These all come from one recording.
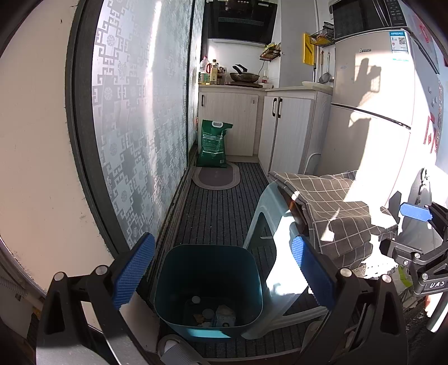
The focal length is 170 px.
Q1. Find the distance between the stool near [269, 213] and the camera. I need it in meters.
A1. The depth is 0.394 meters.

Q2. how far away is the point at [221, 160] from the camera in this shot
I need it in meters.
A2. It's about 1.521 meters away.

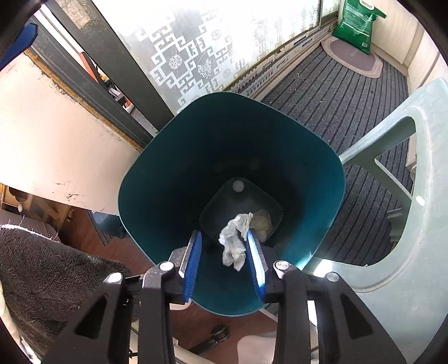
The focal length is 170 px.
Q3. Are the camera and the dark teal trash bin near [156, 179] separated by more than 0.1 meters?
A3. Yes

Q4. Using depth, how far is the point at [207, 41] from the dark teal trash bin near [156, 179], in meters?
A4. It's about 0.283 meters.

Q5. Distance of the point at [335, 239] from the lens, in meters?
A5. I'd say 0.380 meters.

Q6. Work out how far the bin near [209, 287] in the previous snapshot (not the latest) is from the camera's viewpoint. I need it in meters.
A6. I'd say 0.513 meters.

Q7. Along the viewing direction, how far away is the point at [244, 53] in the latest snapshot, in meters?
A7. Roughly 0.338 meters from the viewpoint.

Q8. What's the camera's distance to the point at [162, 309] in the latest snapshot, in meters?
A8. 0.050 meters, roughly.

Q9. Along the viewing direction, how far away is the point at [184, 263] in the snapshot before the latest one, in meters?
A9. About 0.436 meters from the camera.

